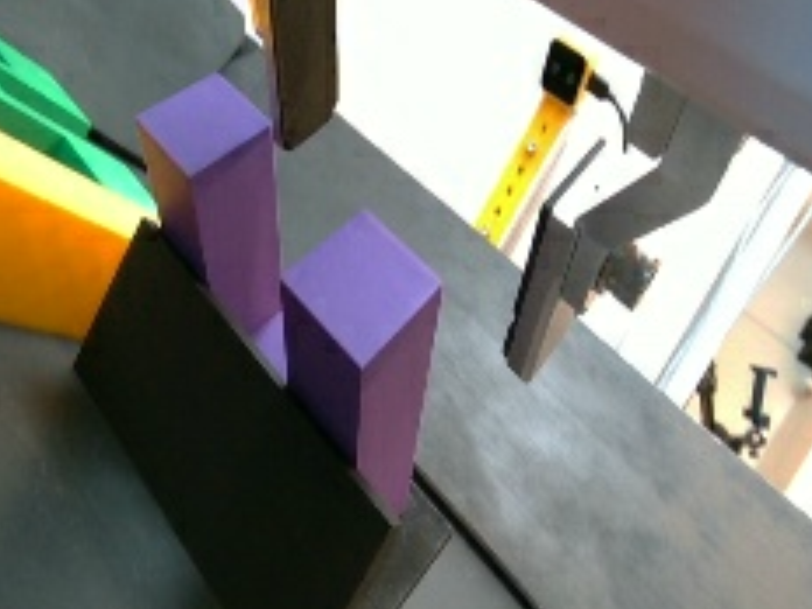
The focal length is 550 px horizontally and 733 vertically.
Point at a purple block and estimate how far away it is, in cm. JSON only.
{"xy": [362, 313], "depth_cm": 13.4}
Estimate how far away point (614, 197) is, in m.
0.094
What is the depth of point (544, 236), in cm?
10.4
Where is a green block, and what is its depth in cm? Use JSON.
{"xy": [19, 75], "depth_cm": 30.8}
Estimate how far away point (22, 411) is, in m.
0.160
